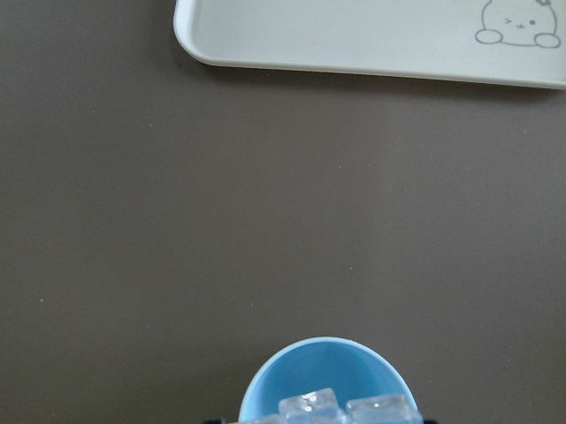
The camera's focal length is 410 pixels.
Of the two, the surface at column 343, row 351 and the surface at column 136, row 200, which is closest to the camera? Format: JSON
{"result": "surface at column 343, row 351"}

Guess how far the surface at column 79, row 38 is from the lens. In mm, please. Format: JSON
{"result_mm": 310}

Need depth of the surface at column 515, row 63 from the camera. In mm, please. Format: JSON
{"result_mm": 288}

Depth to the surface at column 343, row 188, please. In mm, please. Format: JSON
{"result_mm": 277}

